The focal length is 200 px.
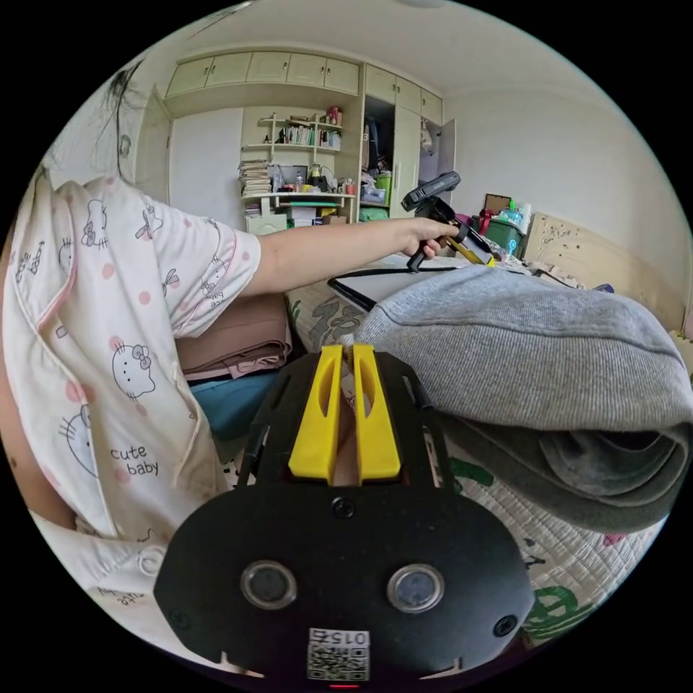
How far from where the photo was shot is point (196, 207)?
2055mm

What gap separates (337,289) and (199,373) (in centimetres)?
45.4

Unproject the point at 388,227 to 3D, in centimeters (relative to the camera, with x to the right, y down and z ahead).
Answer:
(8.3, -23.6, 34.7)

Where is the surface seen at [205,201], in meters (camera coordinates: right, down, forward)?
(-2.051, -2.177, 2.065)

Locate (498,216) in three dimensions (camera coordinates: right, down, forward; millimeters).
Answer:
(1952, -1698, 1801)

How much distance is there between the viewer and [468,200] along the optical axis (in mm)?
2337

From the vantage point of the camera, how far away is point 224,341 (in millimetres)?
467

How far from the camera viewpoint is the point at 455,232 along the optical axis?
14.14 inches

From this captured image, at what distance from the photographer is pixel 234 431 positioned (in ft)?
2.211

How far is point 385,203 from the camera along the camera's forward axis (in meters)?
2.669

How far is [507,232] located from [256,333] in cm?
289.0

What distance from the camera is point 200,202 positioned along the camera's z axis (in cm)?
203.8

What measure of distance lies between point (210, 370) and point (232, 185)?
3225 millimetres

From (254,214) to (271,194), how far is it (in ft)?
1.184

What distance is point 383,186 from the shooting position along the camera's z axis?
2525 millimetres

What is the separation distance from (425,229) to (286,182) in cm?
290.7

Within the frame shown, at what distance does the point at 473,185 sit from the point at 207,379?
12.913 feet

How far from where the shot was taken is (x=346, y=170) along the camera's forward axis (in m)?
2.340
